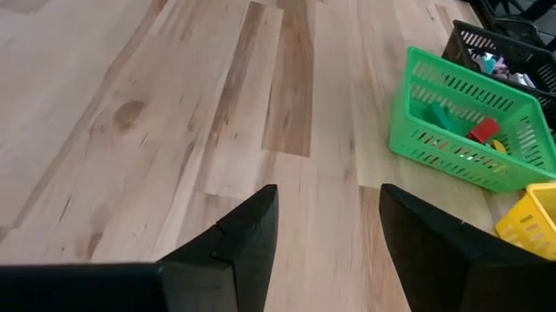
1. Which side of the image is free of the green basket seen at (477, 97), left or right?
left
2. If the camera were level and pointing due north, would the green basket seen at (477, 97) be toward the west or east?
east
